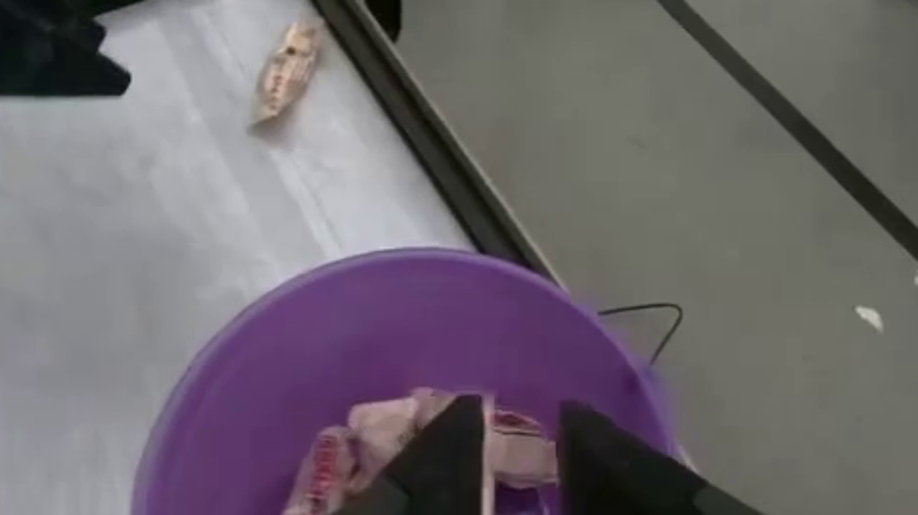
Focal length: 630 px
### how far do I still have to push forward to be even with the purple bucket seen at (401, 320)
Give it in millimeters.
112 mm

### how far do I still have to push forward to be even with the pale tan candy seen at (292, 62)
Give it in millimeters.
306 mm

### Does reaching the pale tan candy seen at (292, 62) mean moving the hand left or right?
Left

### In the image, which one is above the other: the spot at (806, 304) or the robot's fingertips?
The spot at (806, 304)

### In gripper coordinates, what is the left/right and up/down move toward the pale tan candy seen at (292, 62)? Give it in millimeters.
Left: 117 mm and up: 68 mm

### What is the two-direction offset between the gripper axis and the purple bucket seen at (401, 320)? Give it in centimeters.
Left: 3.5 cm and down: 2.4 cm

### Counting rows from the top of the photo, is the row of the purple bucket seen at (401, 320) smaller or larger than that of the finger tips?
Smaller

